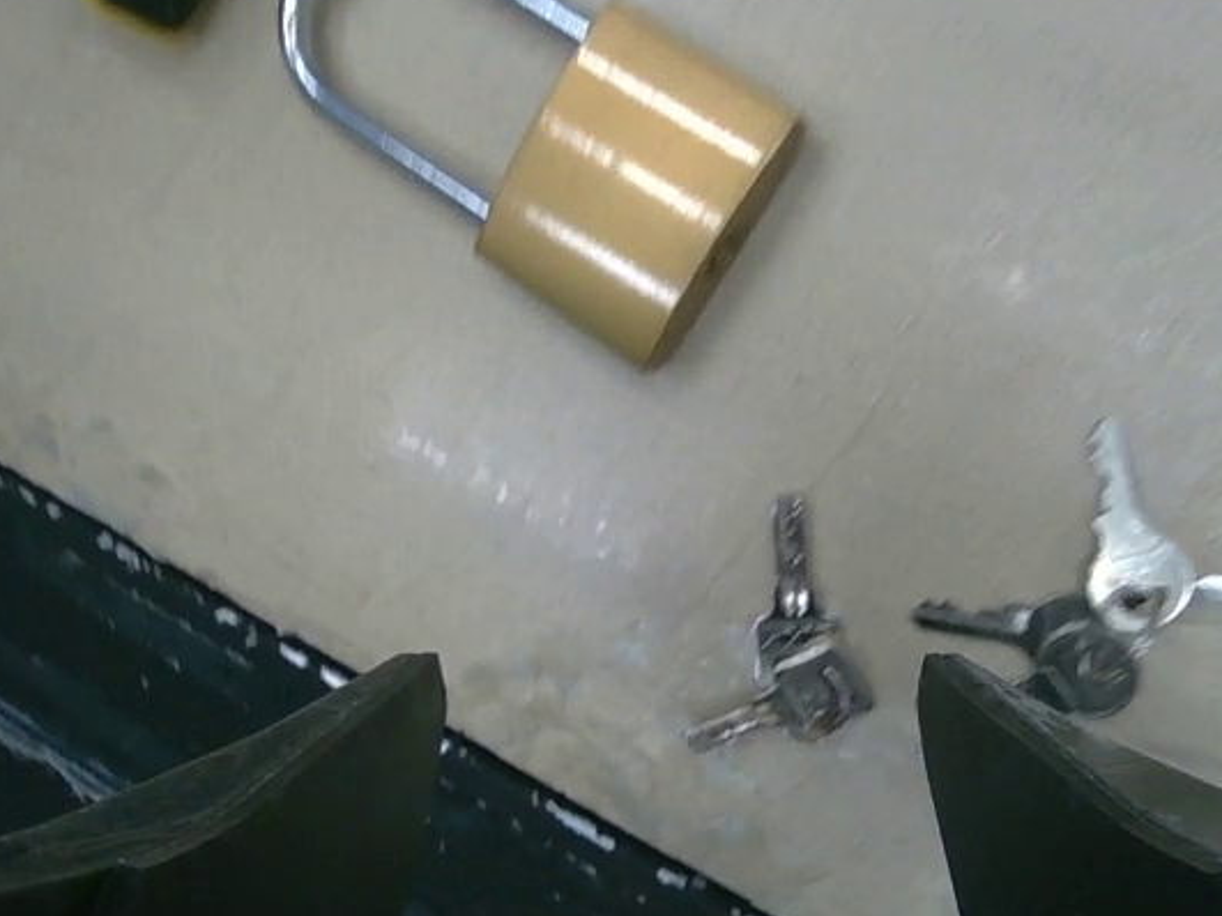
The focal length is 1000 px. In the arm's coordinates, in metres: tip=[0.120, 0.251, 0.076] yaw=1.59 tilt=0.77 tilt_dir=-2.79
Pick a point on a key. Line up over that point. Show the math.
Key: at (1140, 581)
Going straight down, the gripper lands at: (772, 611)
Gap right in the picture ≈ 0.071 m
Gap up in the picture ≈ 0.010 m
Picture right, in the arm's axes = (cos(yaw), sin(yaw)) = (cos(1.59), sin(1.59)) = (-0.019, 1.000)
Picture up, in the arm's axes = (-sin(yaw), cos(yaw)) = (-1.000, -0.019)
Move = gap right × picture right + gap up × picture up = 0.071 × (-0.019, 1.000) + 0.010 × (-1.000, -0.019) = (-0.011, 0.071) m
New position = tip + move = (0.120, 0.251) + (-0.011, 0.071) = (0.109, 0.322) m
Distance to move = √((-0.011)² + 0.071²) = 0.072 m
Lined up before moving (within 0.02 m)? 0.072 ≥ 0.02, so no
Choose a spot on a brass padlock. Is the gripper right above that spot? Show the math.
Brass padlock: at (645, 171)
Going straight down, the gripper lands at: (772, 611)
Gap right in the picture ≈ -0.019 m
Gap up in the picture ≈ 0.086 m
Picture right, in the arm's axes = (cos(yaw), sin(yaw)) = (cos(1.59), sin(1.59)) = (-0.019, 1.000)
Picture up, in the arm's axes = (-sin(yaw), cos(yaw)) = (-1.000, -0.019)
Move = gap right × picture right + gap up × picture up = -0.019 × (-0.019, 1.000) + 0.086 × (-1.000, -0.019) = (-0.086, -0.021) m
New position = tip + move = (0.120, 0.251) + (-0.086, -0.021) = (0.034, 0.230) m
Distance to move = √((-0.086)² + (-0.021)²) = 0.089 m
Lined up (within 0.02 m)? 0.089 ≥ 0.02, so no
